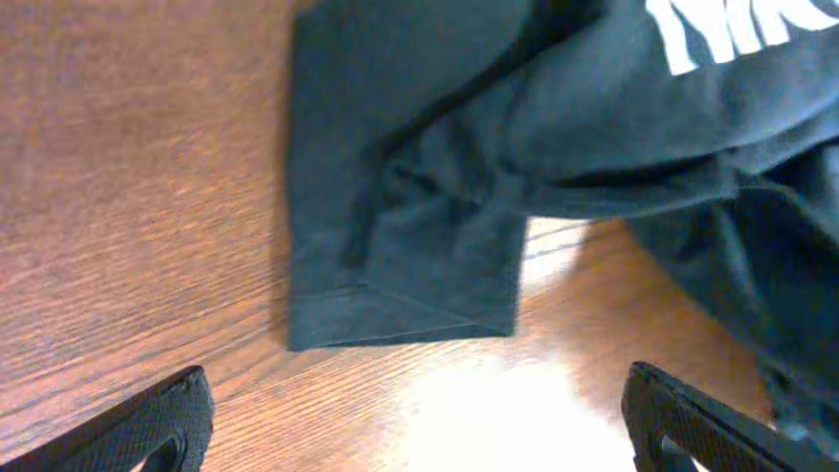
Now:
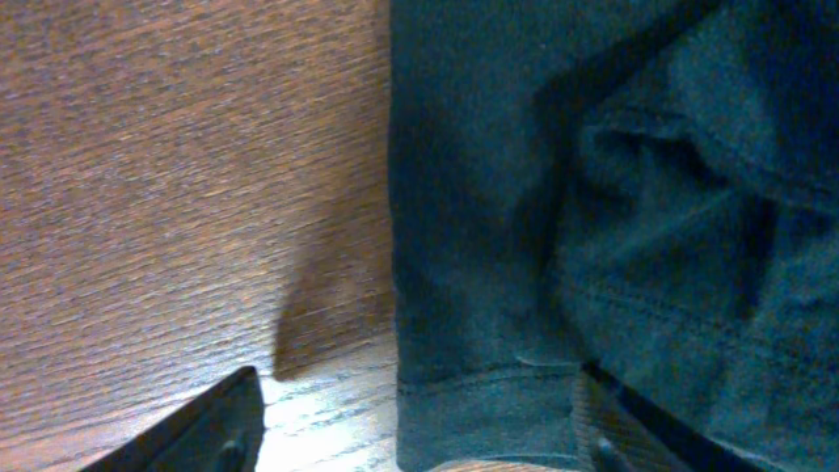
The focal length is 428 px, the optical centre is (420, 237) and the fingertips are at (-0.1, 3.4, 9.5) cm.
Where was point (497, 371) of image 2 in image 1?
[345, 289]
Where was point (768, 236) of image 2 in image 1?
[458, 214]
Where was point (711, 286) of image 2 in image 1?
[436, 238]
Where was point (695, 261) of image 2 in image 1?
[430, 226]
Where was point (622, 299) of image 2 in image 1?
[401, 246]
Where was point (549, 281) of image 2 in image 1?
[372, 239]
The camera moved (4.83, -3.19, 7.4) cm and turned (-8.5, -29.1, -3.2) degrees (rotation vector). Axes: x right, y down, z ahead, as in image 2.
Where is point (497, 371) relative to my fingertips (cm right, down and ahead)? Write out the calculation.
In image 1: (345, 289)
Lens distortion: small
Corrected for the turn = (345, 289) rotated by (8.5, 29.1, 3.2) degrees = (568, 227)
Shift in y = 227 − 371 = -144 px
Pixels from centre = 227 − 237 = -10 px
Depth = (focal length × move down − pixels from centre × move ahead) / shift = (428 × (-3.19) − (-10) × 7.4) / (-144) = (-1365.32 − (-74)) / (-144) = -1291.32 / (-144) = 9.0 cm
Right of the camera = (x − centre x) × depth / focal length = (497 − 420) × 9.0 / 428 = 1.6 cm
Down from the camera = (y − centre y) × depth / focal length = (371 − 237) × 9.0 / 428 = 2.8 cm
From the fingertips = (right, down, depth) − fingertips = (1.6, 2.8, 9.0) − (-0.1, 3.4, 9.5) = (1.7, -0.6, -0.5) cm
Would closing now pinch that exact spot? yes
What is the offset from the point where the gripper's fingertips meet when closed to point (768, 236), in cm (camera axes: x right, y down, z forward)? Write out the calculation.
In image 1: (458, 214)
Lens distortion: small
Corrected for the turn = (458, 214) rotated by (8.5, 29.1, 3.2) degrees = (719, 146)
Shift in y = 146 − 236 = -90 px
Pixels from centre = 146 − 237 = -91 px
Depth = (focal length × move down − pixels from centre × move ahead) / shift = (428 × (-3.19) − (-91) × 7.4) / (-90) = (-1365.32 − (-673.4)) / (-90) = -691.92 / (-90) = 7.7 cm
Right of the camera = (x − centre x) × depth / focal length = (768 − 420) × 7.7 / 428 = 6.3 cm
Down from the camera = (y − centre y) × depth / focal length = (236 − 237) × 7.7 / 428 = 0.0 cm
From the fingertips = (right, down, depth) − fingertips = (6.3, 0.0, 7.7) − (-0.1, 3.4, 9.5) = (6.4, -3.4, -1.8) cm
Would closing now pinch that exact spot? no
